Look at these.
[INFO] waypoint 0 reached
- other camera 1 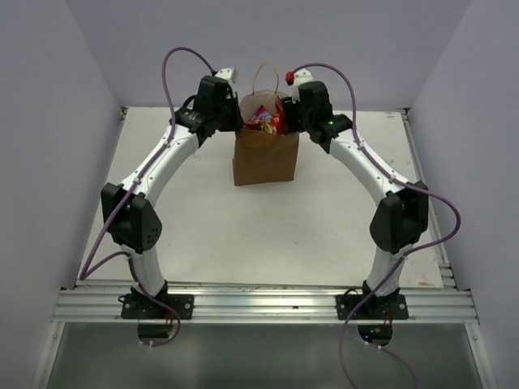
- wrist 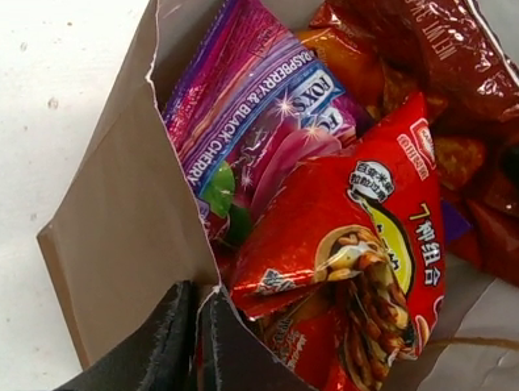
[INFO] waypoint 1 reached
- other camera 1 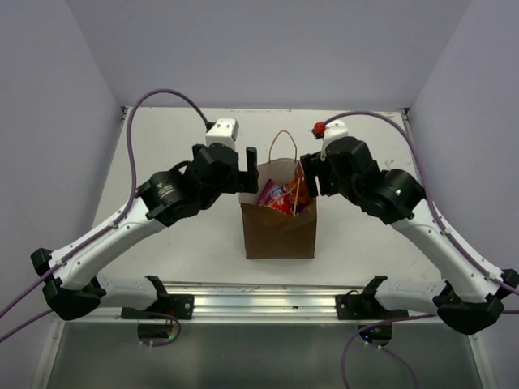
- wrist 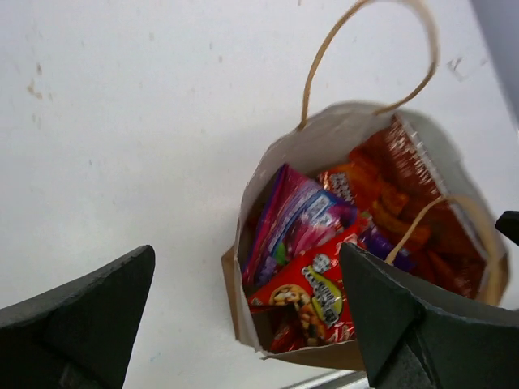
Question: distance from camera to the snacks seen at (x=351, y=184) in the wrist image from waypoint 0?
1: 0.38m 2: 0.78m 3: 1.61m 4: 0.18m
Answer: 4

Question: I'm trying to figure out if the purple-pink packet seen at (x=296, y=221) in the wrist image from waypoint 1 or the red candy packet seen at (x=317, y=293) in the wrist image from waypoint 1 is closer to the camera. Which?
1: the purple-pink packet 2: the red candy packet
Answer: 2

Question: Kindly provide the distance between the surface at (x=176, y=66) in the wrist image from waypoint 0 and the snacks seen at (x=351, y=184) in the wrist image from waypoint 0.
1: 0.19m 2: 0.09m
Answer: 2

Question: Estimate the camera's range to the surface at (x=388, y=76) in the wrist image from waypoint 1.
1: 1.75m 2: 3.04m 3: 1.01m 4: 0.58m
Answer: 4

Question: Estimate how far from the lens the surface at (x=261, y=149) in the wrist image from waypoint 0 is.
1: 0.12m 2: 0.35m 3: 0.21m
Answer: 3

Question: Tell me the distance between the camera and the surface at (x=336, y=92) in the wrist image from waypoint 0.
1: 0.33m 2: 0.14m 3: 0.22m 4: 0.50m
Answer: 3

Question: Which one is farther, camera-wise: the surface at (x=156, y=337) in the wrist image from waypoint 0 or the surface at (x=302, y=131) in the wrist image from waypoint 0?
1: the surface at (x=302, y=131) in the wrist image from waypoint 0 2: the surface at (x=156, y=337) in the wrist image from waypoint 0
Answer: 1

